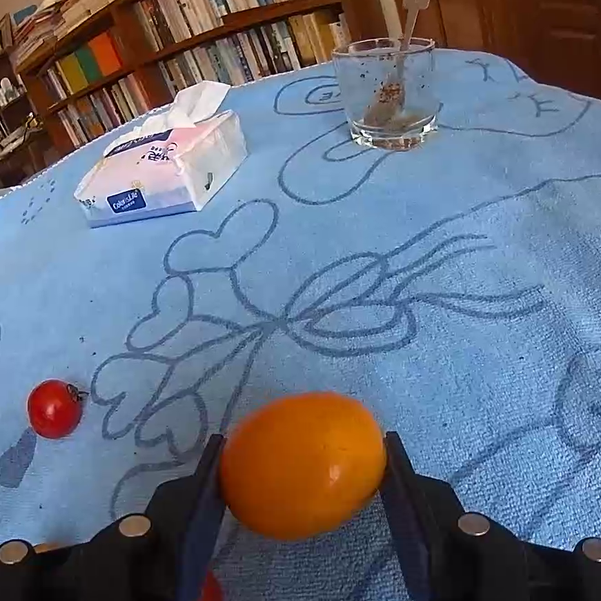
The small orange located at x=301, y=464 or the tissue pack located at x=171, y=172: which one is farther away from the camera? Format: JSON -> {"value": "tissue pack"}
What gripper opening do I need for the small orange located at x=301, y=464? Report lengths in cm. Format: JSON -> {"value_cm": 4.0}
